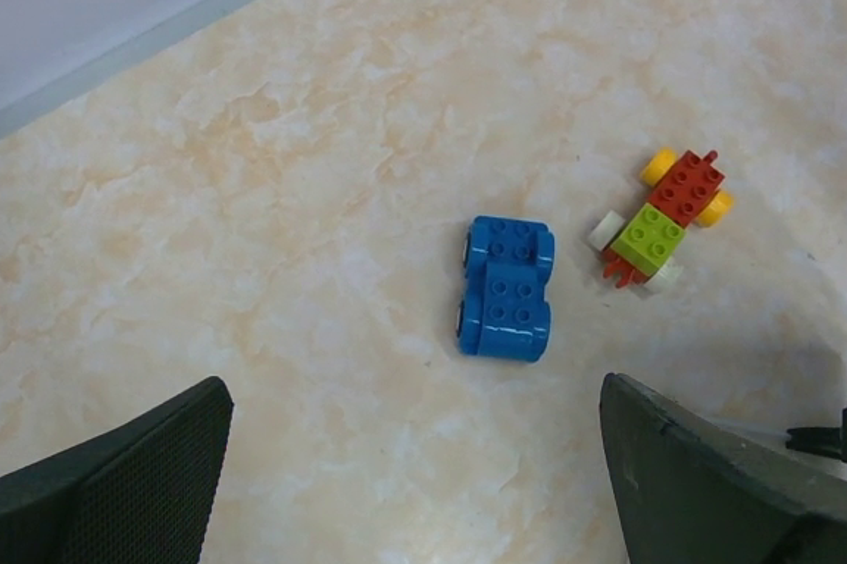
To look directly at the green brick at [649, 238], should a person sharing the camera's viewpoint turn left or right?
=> right
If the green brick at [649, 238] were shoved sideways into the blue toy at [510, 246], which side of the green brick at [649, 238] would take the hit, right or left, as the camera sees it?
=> left
